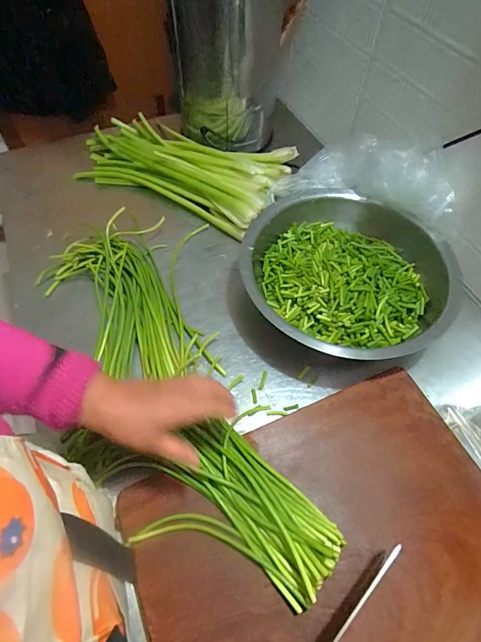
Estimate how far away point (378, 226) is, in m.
0.616
